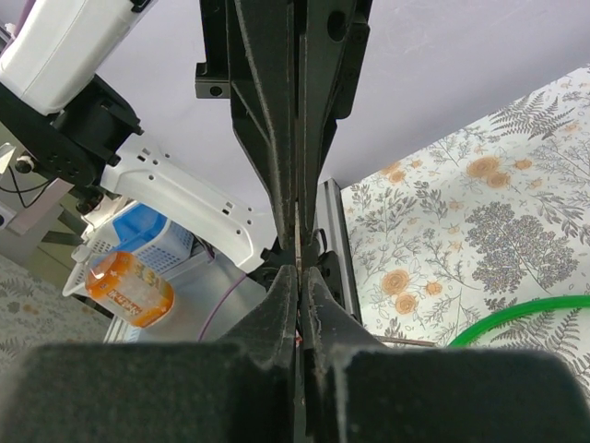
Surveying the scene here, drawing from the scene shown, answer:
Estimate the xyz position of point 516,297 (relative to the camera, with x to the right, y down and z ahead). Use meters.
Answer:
(0.238, 0.082, 0.419)

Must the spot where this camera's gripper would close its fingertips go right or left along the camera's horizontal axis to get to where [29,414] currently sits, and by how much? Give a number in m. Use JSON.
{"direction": "left", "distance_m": 0.023}

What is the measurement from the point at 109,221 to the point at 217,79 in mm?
986

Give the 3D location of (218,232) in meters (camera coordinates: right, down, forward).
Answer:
(-0.084, 0.012, 0.446)

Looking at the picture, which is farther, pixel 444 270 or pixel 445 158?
pixel 445 158

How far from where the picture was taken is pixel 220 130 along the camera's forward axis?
71.9cm

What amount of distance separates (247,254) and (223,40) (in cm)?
29.5

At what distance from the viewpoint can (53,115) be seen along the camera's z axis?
1.225 ft

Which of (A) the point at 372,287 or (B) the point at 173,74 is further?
(B) the point at 173,74

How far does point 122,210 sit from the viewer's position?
1.03 m

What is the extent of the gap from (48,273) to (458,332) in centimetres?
234.7

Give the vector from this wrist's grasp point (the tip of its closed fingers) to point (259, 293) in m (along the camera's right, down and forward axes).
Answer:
(-0.062, 0.102, 0.522)

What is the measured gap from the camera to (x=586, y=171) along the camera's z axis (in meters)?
0.47

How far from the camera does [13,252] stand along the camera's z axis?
211.3cm

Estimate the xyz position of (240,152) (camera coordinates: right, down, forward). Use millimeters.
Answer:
(-102, -128, 748)

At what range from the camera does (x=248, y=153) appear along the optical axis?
0.601 feet

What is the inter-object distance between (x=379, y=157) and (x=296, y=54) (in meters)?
0.64

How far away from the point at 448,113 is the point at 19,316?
7.067 ft

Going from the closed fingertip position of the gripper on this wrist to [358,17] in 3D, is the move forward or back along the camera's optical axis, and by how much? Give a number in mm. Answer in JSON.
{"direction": "forward", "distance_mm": 21}

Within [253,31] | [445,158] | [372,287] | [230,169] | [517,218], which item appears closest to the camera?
[253,31]

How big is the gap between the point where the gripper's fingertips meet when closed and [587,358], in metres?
0.34

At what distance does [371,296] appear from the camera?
53.2cm

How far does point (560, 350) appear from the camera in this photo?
0.36m

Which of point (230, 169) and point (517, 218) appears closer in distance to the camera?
point (517, 218)

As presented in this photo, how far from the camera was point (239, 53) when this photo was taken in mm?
169

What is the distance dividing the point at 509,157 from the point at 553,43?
0.24m

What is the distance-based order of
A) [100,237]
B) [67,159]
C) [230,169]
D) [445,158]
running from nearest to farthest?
[67,159] → [445,158] → [230,169] → [100,237]
